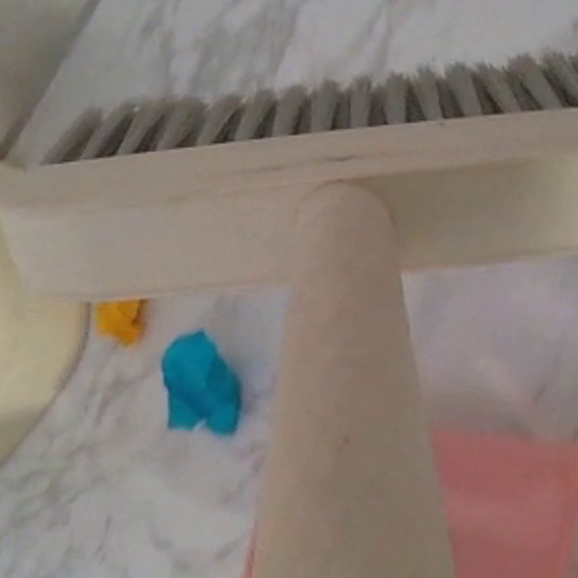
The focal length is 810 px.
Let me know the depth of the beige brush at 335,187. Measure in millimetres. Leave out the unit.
161
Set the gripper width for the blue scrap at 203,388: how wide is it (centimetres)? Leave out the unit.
4
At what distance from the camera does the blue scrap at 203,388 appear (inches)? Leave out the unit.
17
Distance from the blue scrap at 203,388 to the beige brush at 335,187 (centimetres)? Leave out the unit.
29
